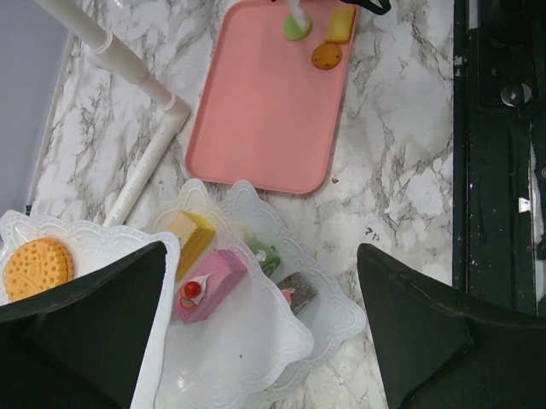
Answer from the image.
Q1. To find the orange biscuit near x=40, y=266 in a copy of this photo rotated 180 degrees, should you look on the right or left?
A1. right

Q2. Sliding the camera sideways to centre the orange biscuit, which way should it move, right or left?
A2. left

